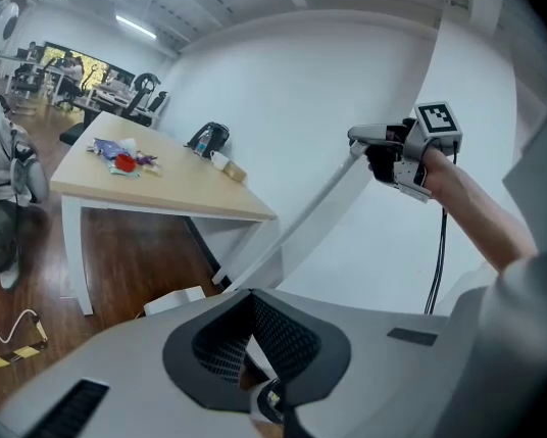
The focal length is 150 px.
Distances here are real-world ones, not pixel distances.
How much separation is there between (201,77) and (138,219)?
7.521 feet

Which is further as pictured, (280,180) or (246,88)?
(246,88)

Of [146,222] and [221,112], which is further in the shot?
[221,112]

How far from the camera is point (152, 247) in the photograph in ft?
3.207

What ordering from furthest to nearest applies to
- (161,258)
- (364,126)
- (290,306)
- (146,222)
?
(146,222)
(161,258)
(364,126)
(290,306)

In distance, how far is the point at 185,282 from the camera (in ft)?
3.182

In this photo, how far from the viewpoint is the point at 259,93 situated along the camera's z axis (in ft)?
3.671

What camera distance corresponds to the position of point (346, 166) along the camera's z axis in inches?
11.42

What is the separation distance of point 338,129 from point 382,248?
2.387 ft

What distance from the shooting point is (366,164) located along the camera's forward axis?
770 millimetres

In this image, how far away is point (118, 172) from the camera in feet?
0.951

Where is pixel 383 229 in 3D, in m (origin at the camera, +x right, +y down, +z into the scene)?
(0.416, 0.043, 0.531)

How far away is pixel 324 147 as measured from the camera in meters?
0.881

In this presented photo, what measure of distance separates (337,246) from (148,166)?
76.6cm

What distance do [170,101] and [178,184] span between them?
314.2 centimetres

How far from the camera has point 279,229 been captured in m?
1.004

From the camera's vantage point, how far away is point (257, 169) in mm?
1098

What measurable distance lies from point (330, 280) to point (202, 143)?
1.150 metres

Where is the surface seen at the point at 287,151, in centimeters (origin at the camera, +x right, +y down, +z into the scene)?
(10.1, -45.7, 99.3)

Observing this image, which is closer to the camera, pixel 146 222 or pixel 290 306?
pixel 290 306

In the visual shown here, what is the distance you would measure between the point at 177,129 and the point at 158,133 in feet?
4.168

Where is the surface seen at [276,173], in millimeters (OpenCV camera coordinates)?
(21, -315, 1028)

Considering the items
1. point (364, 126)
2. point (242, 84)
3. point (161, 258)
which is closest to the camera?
point (364, 126)
